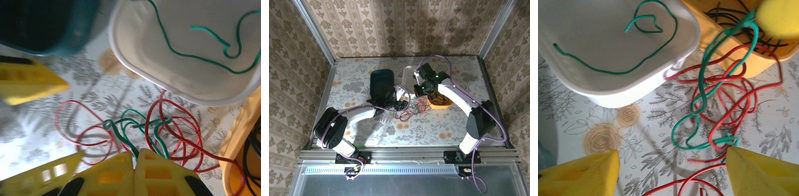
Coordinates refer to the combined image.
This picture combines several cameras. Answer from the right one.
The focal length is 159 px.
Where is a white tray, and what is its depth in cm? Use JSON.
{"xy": [619, 96], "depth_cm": 14.3}
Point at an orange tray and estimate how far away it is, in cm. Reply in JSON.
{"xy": [706, 22], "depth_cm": 19.8}
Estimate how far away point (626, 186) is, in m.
0.166
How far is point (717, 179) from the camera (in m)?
0.182
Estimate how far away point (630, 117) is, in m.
0.197
